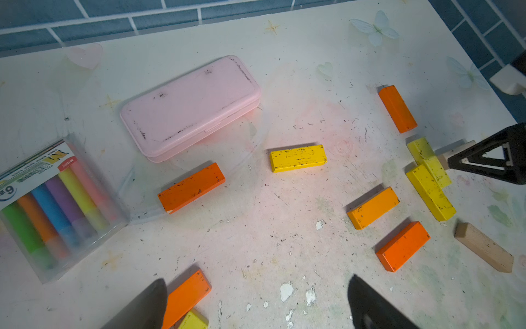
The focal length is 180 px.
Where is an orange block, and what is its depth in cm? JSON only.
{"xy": [209, 178], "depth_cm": 26.2}
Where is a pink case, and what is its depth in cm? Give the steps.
Pixel: (174, 115)
Edges: (133, 139), (249, 73)
Apparent size = √((249 − 133)² + (139 − 73)²) = 133 px
True size ≈ 19.3 cm
Distance from the camera = focal length × true size / apparent size = 180 × 19.3 / 133 = 26.1 cm
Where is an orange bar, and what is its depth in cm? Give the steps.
Pixel: (402, 118)
Edges: (385, 87), (409, 130)
Apparent size = √((409 − 385)² + (130 − 87)²) = 49 px
True size ≈ 8.8 cm
Distance from the camera = focal length × true size / apparent size = 180 × 8.8 / 49 = 32.3 cm
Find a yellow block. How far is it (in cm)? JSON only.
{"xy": [428, 189], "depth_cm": 30.8}
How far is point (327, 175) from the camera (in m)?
0.30
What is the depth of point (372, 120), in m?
0.35
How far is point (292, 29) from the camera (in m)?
0.38
